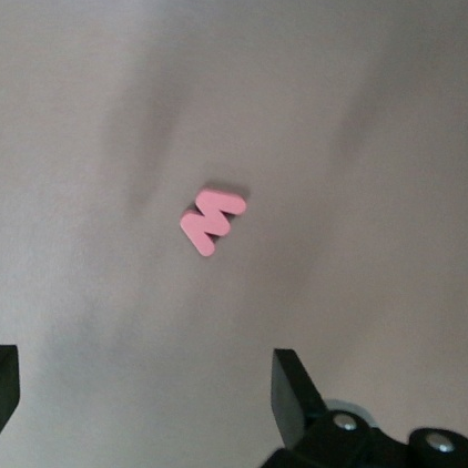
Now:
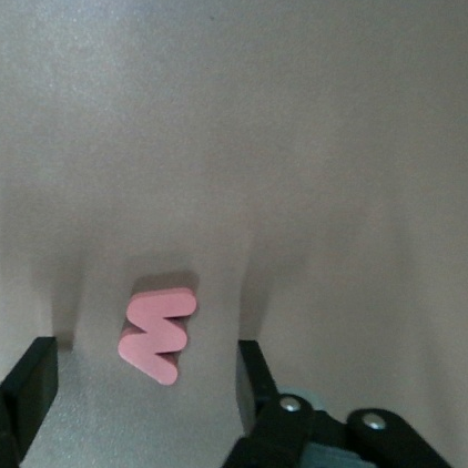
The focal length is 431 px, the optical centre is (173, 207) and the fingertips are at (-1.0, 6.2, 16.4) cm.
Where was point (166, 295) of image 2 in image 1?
[226, 196]
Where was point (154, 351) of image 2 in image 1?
[205, 230]
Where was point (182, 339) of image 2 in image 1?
[226, 229]
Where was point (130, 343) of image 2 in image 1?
[190, 219]
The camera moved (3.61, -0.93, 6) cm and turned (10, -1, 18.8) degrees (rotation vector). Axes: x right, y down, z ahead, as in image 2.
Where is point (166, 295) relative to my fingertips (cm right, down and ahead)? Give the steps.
Match in image 1: (226, 196)
Lens distortion: small
Without the rotation = (226, 196) rotated by (-10, 1, -18.8) degrees = (240, 252)
Parallax in x = 240 - 166 = 74 px
Pixels from centre = 240 - 173 = 67 px
Depth = (focal length * move right - pixels from centre * move ahead) / parallax = (431 * 3.61 - 67 * 6) / 74 = (1555.91 - 402) / 74 = 1153.91 / 74 = 15.6 cm
Right of the camera = (x - centre x) * depth / focal length = (166 - 173) * 15.6 / 431 = -0.3 cm
Down from the camera = (y - centre y) * depth / focal length = (295 - 207) * 15.6 / 431 = 3.2 cm
From the fingertips = (right, down, depth) - fingertips = (-0.3, 3.2, 15.6) - (-1.0, 6.2, 16.4) = (0.7, -3.0, -0.8) cm
Between the fingers? no
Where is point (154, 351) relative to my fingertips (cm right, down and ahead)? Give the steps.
Match in image 1: (205, 230)
Lens distortion: small
Without the rotation = (205, 230) rotated by (-10, 1, -18.8) degrees = (232, 292)
Parallax in x = 232 - 154 = 78 px
Pixels from centre = 232 - 173 = 59 px
Depth = (focal length * move right - pixels from centre * move ahead) / parallax = (431 * 3.61 - 59 * 6) / 78 = (1555.91 - 354) / 78 = 1201.91 / 78 = 15.4 cm
Right of the camera = (x - centre x) * depth / focal length = (154 - 173) * 15.4 / 431 = -0.7 cm
Down from the camera = (y - centre y) * depth / focal length = (351 - 207) * 15.4 / 431 = 5.1 cm
From the fingertips = (right, down, depth) - fingertips = (-0.7, 5.1, 15.4) - (-1.0, 6.2, 16.4) = (0.3, -1.1, -1.0) cm
Between the fingers? maybe
